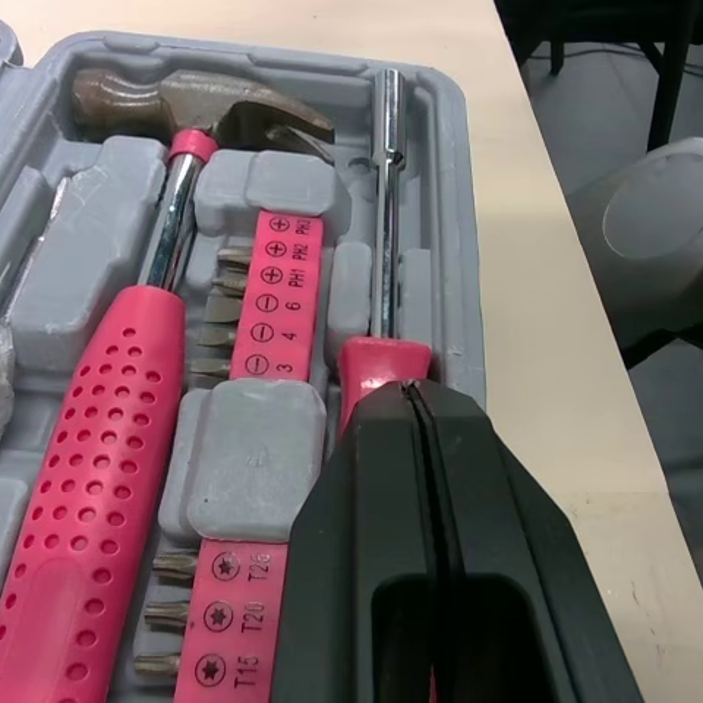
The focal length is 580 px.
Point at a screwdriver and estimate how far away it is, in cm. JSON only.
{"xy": [54, 637], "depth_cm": 9.1}
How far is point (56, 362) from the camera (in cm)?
12.0
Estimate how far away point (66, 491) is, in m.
0.103
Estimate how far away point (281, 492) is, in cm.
10.5
